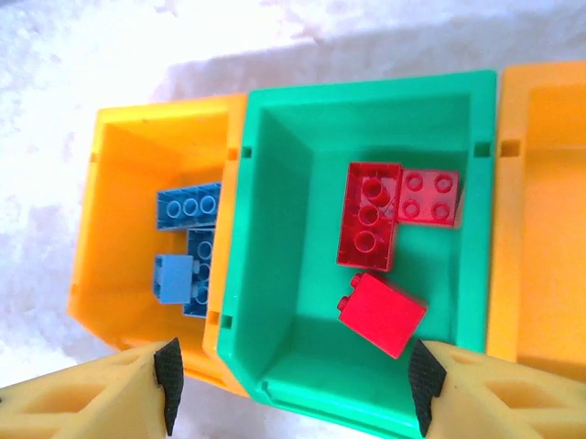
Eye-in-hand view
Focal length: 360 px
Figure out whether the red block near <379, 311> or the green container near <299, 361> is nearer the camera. red block
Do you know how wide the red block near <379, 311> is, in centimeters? 3.8
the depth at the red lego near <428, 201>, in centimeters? 20.6
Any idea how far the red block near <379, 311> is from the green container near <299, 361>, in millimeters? 68
